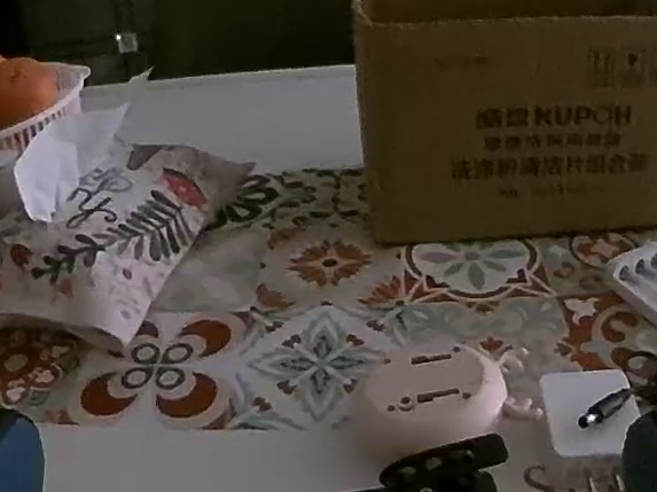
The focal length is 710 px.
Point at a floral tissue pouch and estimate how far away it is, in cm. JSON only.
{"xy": [88, 270], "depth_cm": 37.2}
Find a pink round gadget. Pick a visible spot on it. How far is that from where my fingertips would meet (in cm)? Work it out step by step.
Where the fingertips would meet: at (331, 398), depth ≈ 13.1 cm
Pink round gadget: at (420, 399), depth ≈ 29.6 cm
Ahead = object depth − fingertip depth = 29.6 − 13.1 = 16.5 cm
Right of the fingertips ≈ 3.8 cm
Down from the fingertips ≈ 4.5 cm
Straight-line distance = √(ahead² + right² + down²) = √(16.5² + 3.8² + 4.5²) = 17.5 cm
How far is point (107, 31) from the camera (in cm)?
177.6
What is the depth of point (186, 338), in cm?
40.0
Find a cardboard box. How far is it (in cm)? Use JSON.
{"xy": [515, 104], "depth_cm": 40.9}
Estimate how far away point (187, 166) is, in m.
0.484
